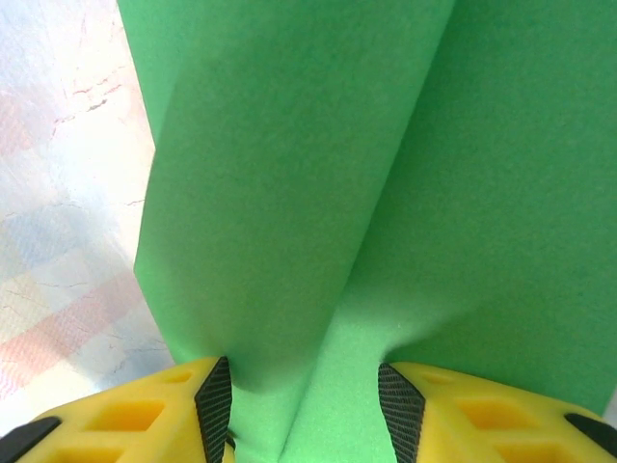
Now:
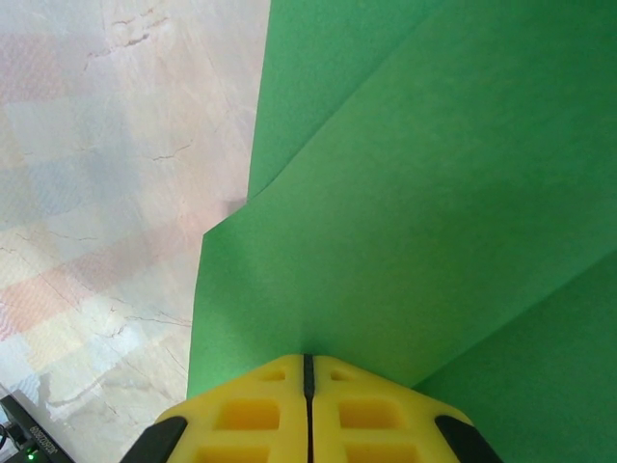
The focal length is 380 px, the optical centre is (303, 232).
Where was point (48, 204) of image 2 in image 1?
[35, 258]
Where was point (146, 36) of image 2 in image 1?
[104, 101]
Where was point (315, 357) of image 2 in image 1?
on the gripper
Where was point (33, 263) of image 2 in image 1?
[27, 316]
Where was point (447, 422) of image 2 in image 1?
on the gripper
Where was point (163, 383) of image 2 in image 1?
hidden
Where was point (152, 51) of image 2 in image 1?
[112, 113]
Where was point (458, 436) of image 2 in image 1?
on the gripper
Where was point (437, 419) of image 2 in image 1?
on the gripper
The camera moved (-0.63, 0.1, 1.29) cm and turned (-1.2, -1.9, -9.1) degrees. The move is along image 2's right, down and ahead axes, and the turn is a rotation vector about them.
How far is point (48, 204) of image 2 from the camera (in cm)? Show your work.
Same point in image 1: (35, 258)
Lens distortion: small
With the camera's turn undone = (35, 258) rotated by (1.2, 1.9, 9.1) degrees = (53, 209)
Shift in x = 53 − 48 = 5 px, too small to triangulate
Depth ≈ 15.4 cm
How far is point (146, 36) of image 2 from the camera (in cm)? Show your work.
Same point in image 1: (104, 101)
Lens distortion: small
With the camera's turn undone = (104, 101) rotated by (1.2, 1.9, 9.1) degrees = (142, 65)
Shift in y = 65 − 36 = 29 px
Pixels from centre = 65 − 232 = -167 px
Depth = (focal length × move down − pixels from centre × move ahead) ÷ shift = (380 × 0.1 − (-167) × 1.29) ÷ 29 = (38 − (-215.43)) ÷ 29 = 253.43 ÷ 29 = 8.7 cm
